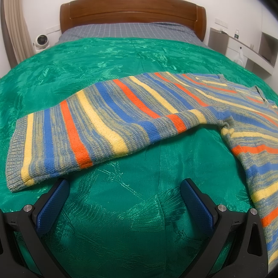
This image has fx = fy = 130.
<question>How much is the distance from point [117, 144] to the green bedspread at pixel [126, 213]? Give it in m.</question>
<answer>0.050 m</answer>
<question>Depth reading at the green bedspread at pixel [126, 213]? Give it in m.</question>
<answer>0.075 m</answer>
<question>What is the depth separation between point [70, 160] and the striped sweater at pixel [117, 119], the farther of the two? Give it in m.</question>
<answer>0.040 m</answer>
<question>How far is point [117, 144] from me, looking through this camera? Give it in m.</question>
<answer>0.096 m</answer>
<question>Of point [115, 236] and point [143, 37], which has the smaller depth?</question>
<answer>point [115, 236]</answer>
<question>depth from camera for the grey checked sheet at pixel [130, 32]
Give it in m.</question>
<answer>0.874 m</answer>
